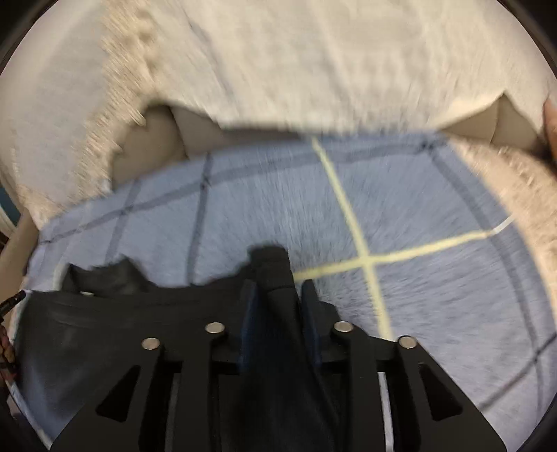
nearer item, the surface at column 425, row 296 vs the surface at column 96, row 266 ... the surface at column 425, row 296
distance to the surface at column 159, row 172 minus distance to the surface at column 234, row 219 ... 11.4 cm
range the surface at column 455, row 203 to the surface at column 234, row 219 ... 25.7 cm
estimated 3D distance, the surface at column 96, row 266 to the surface at column 261, row 135 ... 32.5 cm
the surface at column 261, row 135 vs the surface at column 370, row 284 farther ... the surface at column 261, row 135
